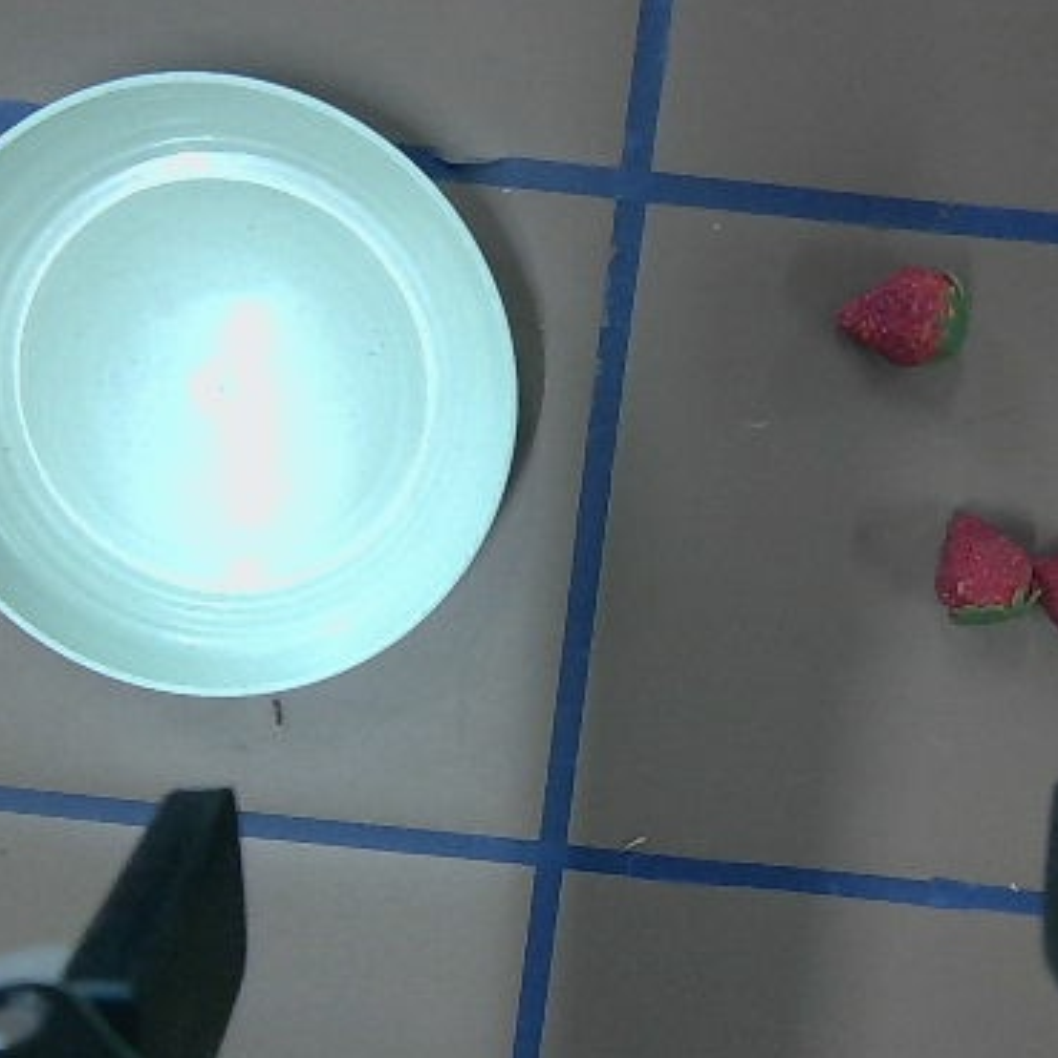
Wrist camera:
**Question:** Hey, how wide's the red strawberry @ x=913, y=319, in cm? A rough figure will do. Reply in plain English.
**Answer:** The true width of the red strawberry @ x=913, y=319 is 3 cm.

**Question:** Can you tell how far the red strawberry @ x=913, y=319 is from the camera, in cm? A rough figure will do. Reply in plain English.
**Answer:** The distance between the camera and the red strawberry @ x=913, y=319 comes out to 41 cm.

